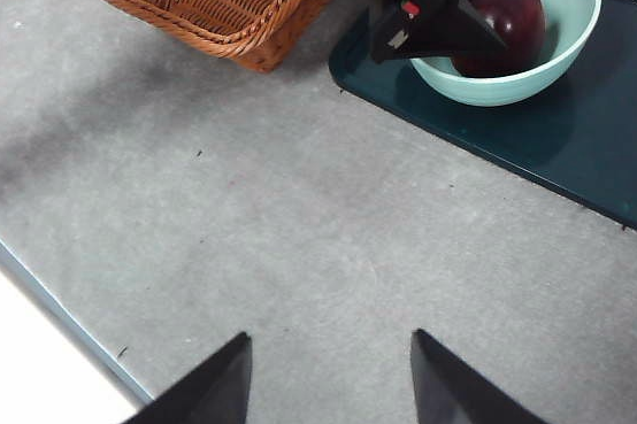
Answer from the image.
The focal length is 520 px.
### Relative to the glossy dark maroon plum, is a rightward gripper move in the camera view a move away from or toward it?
toward

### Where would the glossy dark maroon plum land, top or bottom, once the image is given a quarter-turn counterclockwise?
top

